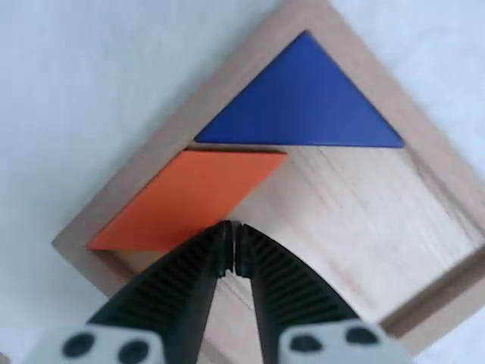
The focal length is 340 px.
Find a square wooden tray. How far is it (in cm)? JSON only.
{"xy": [425, 162], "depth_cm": 12.5}
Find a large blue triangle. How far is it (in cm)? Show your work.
Pixel: (302, 99)
Edge pixels: (299, 144), (301, 33)
Size in pixels = √((301 - 299)² + (144 - 33)²) = 111 px
Real size ≈ 3.7 cm
Depth = focal length · real size / size in pixels = 340 · 3.7 / 111 = 11.3 cm
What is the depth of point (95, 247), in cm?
13.4
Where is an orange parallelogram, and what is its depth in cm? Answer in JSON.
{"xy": [189, 197], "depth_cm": 12.9}
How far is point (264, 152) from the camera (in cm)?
12.7
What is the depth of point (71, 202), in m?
0.132
